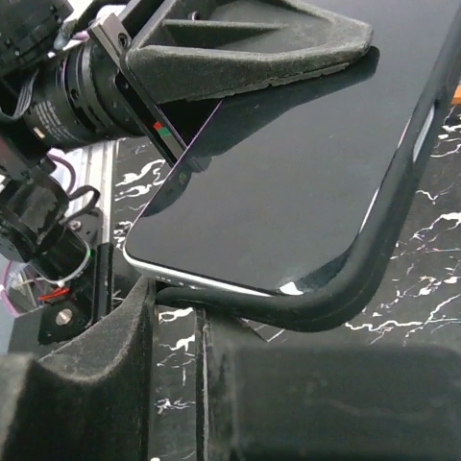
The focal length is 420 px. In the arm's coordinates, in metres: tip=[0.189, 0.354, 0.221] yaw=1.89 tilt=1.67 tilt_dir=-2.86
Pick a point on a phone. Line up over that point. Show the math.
Phone: pixel (285, 194)
Going straight down, the gripper lands at: (178, 284)
Gap right in the picture ≈ 0.045 m
Gap up in the picture ≈ -0.016 m, after correcting for the viewing angle (in raw pixels, the point is above the landing spot)
Picture right, in the arm's axes = (cos(yaw), sin(yaw)) = (cos(1.89), sin(1.89)) = (-0.314, 0.949)
Picture up, in the arm's axes = (-sin(yaw), cos(yaw)) = (-0.949, -0.314)
Move = gap right × picture right + gap up × picture up = 0.045 × (-0.314, 0.949) + (-0.016) × (-0.949, -0.314) = (0.001, 0.048) m
Target = tip + move = (0.189, 0.354) + (0.001, 0.048) = (0.190, 0.402) m
Length of the move = √(0.001² + 0.048²) = 0.048 m
Lined up before the move (within 0.02 m)? 0.048 ≥ 0.02, so no
